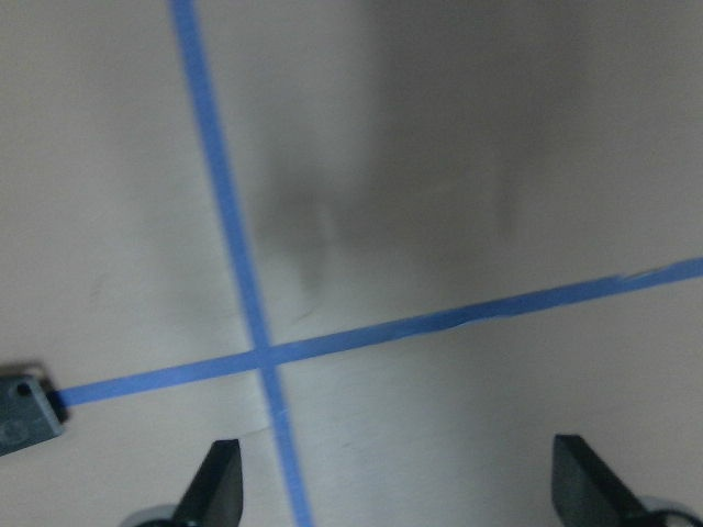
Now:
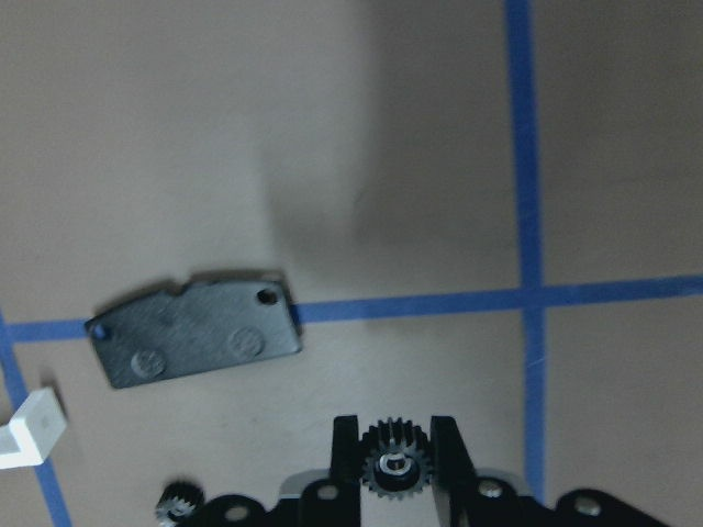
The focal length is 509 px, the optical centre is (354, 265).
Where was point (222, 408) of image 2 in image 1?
out of view
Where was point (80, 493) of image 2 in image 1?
out of view
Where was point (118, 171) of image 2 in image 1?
out of view
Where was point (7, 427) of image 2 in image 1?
out of view
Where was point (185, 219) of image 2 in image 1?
out of view
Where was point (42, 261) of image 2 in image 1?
out of view
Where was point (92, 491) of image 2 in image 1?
out of view
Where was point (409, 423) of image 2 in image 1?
on the gripper
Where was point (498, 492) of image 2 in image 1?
on the gripper
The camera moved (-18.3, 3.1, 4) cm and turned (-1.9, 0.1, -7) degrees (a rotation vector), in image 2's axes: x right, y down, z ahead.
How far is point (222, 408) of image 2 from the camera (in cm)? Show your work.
Same point in image 1: out of view, so can't triangulate
Depth ≈ 24.2 cm
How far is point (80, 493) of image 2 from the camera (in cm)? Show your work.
Same point in image 1: out of view, so can't triangulate
Depth ≈ 25.7 cm
